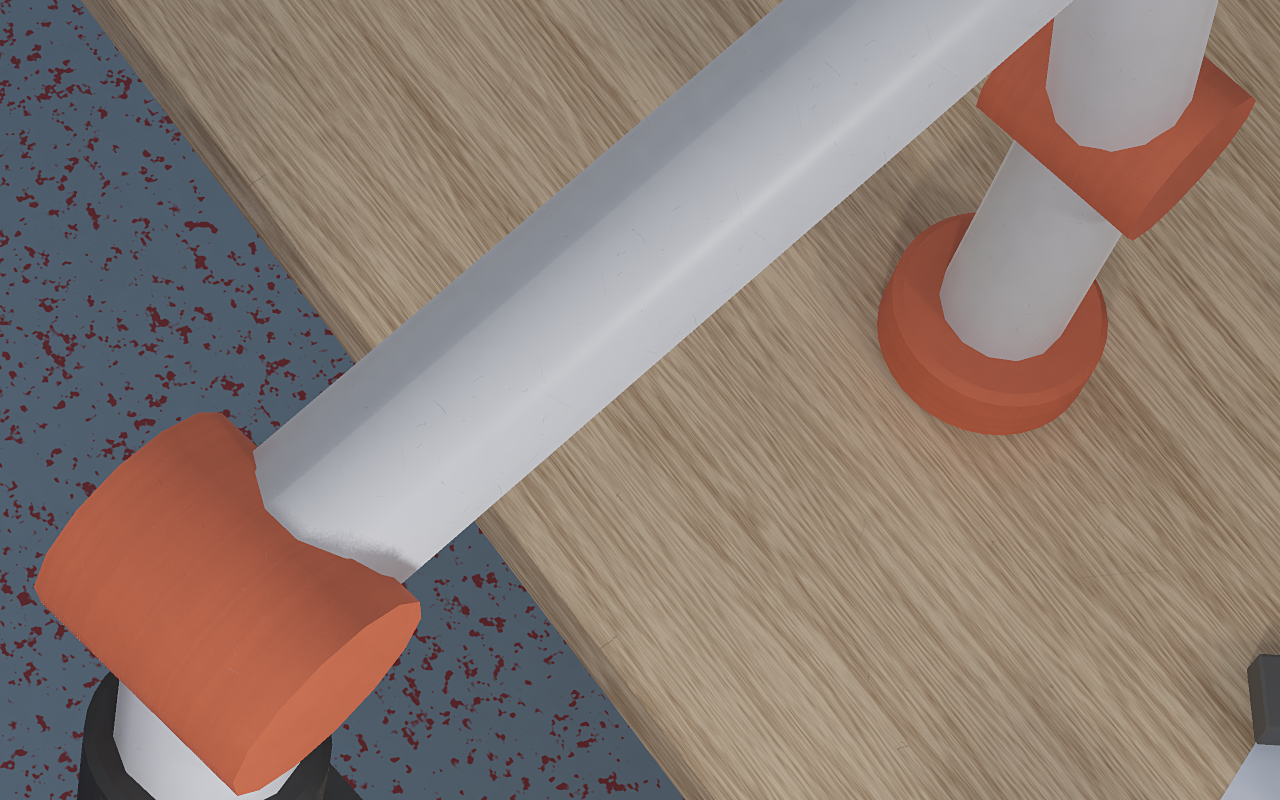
By my estimate, the spot at (432, 467) is 3.1 feet from the camera.
From the lens, the spot at (1185, 647) is about 4.8 feet away.
The segment joining the spot at (1224, 185) and the spot at (432, 467) has a length of 2.4 feet.
Between the spot at (1224, 185) and the spot at (535, 448), the one lying at greater depth is the spot at (1224, 185).
